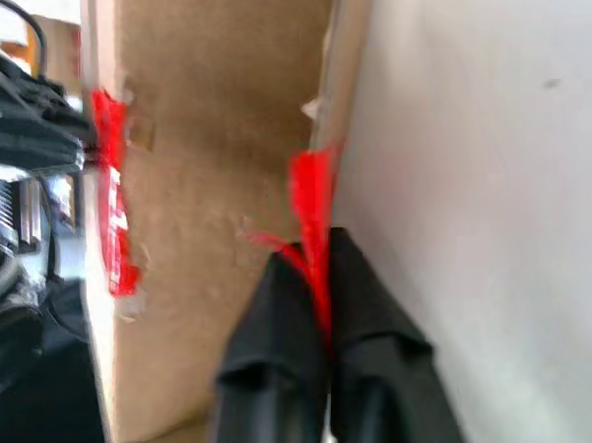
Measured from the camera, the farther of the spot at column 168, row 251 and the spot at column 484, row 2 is the spot at column 168, row 251.
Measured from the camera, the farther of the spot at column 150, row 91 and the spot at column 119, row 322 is the spot at column 119, row 322.
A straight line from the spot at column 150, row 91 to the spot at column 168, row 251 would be 0.04 m long.
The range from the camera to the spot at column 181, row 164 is 0.09 m.
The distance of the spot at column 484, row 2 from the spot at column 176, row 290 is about 0.10 m.
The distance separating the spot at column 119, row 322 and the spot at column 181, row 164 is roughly 0.05 m.
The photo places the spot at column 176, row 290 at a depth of 0.11 m.
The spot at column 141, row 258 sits 0.10 m from the camera.
